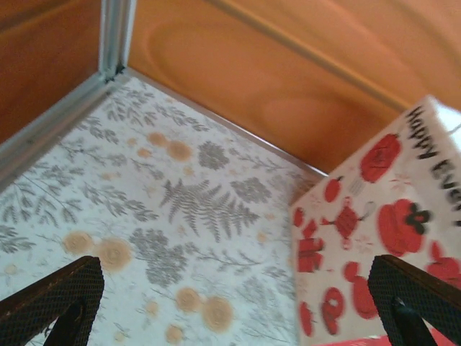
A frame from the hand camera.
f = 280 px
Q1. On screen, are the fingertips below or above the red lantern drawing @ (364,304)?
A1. above

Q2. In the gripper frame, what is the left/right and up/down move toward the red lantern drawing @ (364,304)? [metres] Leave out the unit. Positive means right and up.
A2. [0.134, -0.177]

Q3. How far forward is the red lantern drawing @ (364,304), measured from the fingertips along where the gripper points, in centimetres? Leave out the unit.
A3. 12.6

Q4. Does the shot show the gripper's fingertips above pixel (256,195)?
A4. no

